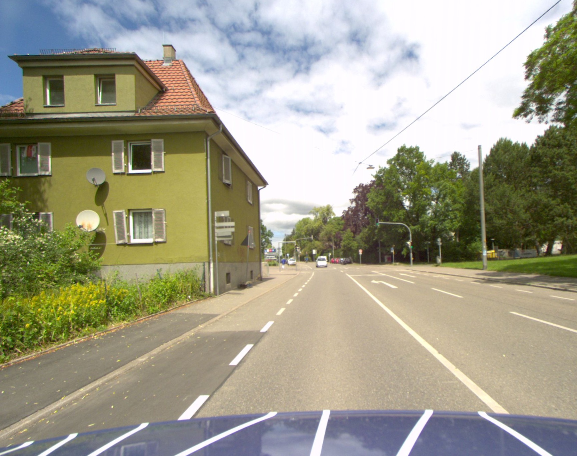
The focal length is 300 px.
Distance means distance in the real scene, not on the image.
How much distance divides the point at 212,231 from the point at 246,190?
237 inches

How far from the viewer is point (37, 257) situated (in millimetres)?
8985

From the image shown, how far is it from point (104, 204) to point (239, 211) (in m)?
5.83

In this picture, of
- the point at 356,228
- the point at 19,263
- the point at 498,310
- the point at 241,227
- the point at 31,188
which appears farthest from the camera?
the point at 356,228

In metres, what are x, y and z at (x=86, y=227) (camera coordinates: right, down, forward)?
(-7.41, 0.08, 12.51)

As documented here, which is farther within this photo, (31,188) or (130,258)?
(31,188)

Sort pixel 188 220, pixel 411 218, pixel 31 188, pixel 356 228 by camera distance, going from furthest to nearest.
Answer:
pixel 356 228 → pixel 411 218 → pixel 31 188 → pixel 188 220

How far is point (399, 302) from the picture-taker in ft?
31.9

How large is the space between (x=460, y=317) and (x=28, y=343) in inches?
348

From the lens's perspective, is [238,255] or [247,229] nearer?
[238,255]

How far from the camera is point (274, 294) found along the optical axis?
13.9 meters

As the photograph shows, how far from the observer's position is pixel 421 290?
1271cm

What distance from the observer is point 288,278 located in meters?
24.7

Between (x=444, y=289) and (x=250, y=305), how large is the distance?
8.60m

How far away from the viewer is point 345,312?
8597mm

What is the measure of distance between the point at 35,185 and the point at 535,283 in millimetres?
22044

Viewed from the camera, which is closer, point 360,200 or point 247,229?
point 247,229

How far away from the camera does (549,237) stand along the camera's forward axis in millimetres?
31044

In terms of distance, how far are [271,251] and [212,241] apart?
145 feet

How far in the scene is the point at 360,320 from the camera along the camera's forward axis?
7.46 metres

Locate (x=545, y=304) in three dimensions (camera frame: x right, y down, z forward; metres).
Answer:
(8.17, 2.39, 8.45)

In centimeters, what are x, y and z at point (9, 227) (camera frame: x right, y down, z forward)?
(-713, 7, 896)

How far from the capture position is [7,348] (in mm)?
5293
